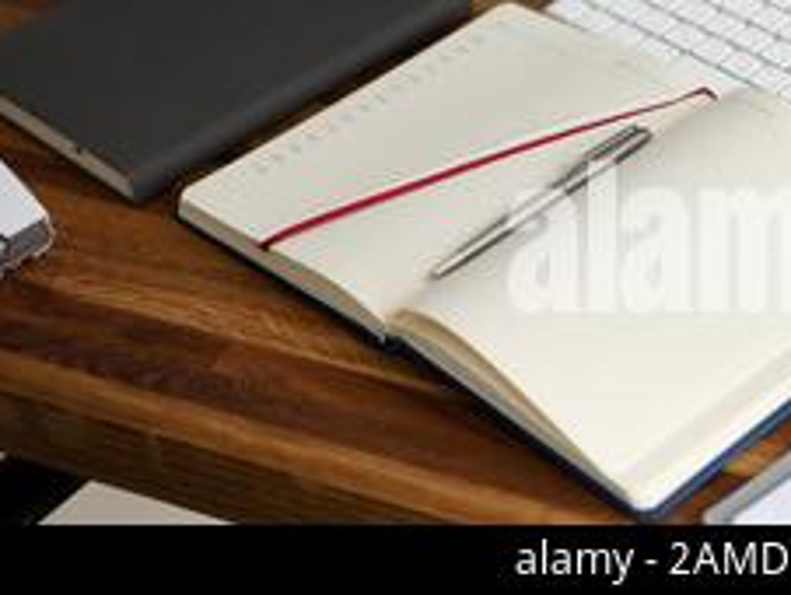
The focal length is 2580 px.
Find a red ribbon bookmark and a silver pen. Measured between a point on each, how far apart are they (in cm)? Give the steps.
Red ribbon bookmark: at (470, 166), depth ≈ 119.6 cm
Silver pen: at (551, 194), depth ≈ 116.7 cm
Gap in the image plane ≈ 4.1 cm
Depth gap = 119.6 − 116.7 = 2.9 cm
Total distance = √(gap in the image plane² + depth gap²) = √(4.1² + 2.9²) = 5.0 cm
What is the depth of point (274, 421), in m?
1.119
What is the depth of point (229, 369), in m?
1.142
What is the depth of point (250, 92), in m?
1.246
